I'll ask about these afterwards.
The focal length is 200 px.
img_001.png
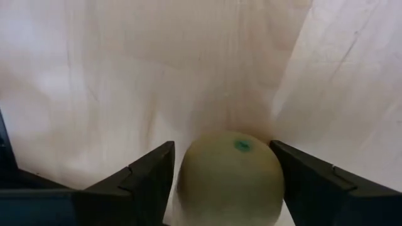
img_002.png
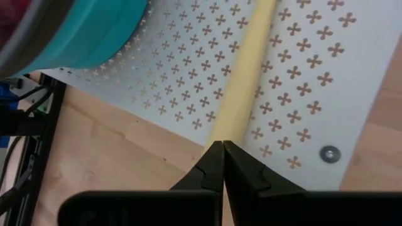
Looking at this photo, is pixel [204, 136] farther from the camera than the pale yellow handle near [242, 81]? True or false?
true
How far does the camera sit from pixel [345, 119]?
103 millimetres
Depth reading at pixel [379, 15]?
99 millimetres
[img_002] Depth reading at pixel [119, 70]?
177 millimetres
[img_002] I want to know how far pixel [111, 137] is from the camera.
373 millimetres
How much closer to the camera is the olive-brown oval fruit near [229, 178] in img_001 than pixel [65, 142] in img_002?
358 millimetres
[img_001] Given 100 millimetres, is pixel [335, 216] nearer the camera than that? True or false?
true
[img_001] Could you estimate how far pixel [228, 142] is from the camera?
89 millimetres
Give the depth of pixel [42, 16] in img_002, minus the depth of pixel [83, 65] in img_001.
-29 millimetres
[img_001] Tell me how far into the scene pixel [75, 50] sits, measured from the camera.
116 millimetres
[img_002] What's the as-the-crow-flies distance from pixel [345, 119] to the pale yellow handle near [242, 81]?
56 millimetres
